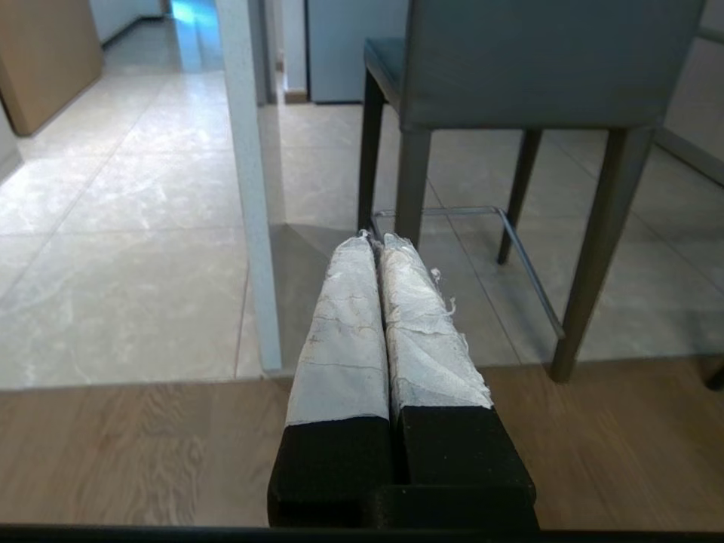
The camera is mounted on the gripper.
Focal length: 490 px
Input: Which is the closer of the two, pixel (148,78) or pixel (681,305)? Tell me briefly.
Output: Pixel (681,305) is in front.
Input: Which is the closer of the two, pixel (298,214) or pixel (240,276)? Tell me briefly.
Output: Pixel (240,276) is in front.
Input: Which is the closer of the two, pixel (311,292) or pixel (216,189)? Tell me briefly.
Output: Pixel (311,292) is in front.
Input: Can you tell if pixel (153,166) is more than 9 feet away from the camera?
Output: no
